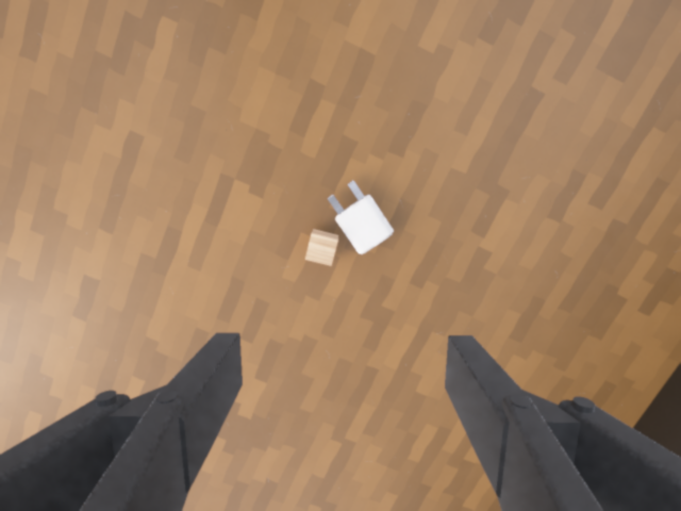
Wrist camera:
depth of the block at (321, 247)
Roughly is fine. 13 inches
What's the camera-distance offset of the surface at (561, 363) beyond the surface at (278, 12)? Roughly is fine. 3 inches
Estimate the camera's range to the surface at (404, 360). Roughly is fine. 15 inches
